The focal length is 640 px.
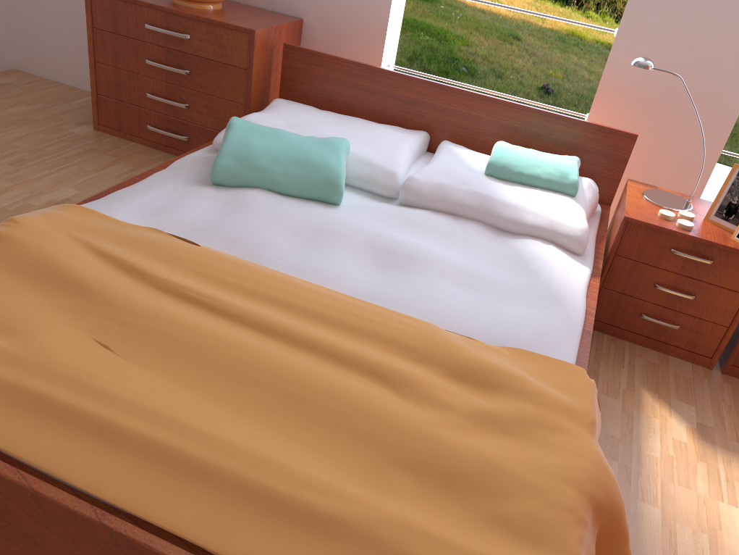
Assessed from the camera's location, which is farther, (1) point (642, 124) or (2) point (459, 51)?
(2) point (459, 51)

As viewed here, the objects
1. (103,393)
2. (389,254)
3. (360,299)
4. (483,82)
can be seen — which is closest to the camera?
(103,393)

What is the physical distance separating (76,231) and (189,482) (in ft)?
2.72

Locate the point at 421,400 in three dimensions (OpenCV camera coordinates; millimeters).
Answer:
(101, 238, 1244)

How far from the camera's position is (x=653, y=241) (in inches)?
78.6

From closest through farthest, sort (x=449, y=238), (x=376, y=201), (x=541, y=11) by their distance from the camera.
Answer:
(x=449, y=238), (x=376, y=201), (x=541, y=11)

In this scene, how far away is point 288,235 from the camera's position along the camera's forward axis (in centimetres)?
178

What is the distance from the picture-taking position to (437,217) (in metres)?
2.01

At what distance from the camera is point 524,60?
14.8 feet

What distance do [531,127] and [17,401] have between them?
1949mm

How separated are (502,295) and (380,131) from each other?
96 centimetres

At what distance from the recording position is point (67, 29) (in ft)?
10.8

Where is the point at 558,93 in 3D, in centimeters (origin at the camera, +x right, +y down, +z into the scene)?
(134, -131, 455)

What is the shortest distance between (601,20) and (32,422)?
427 centimetres

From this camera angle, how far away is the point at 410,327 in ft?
4.69

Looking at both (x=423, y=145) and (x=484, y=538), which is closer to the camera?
(x=484, y=538)

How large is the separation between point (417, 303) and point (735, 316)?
1.12 meters

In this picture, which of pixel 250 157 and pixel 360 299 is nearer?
pixel 360 299

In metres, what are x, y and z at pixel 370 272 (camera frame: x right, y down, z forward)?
(0.00, -0.01, 1.70)

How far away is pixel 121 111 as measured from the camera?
2.89 meters

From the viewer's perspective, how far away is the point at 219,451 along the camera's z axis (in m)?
1.06

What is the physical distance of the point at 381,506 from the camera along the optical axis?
3.35 ft

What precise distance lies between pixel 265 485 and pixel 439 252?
3.17ft
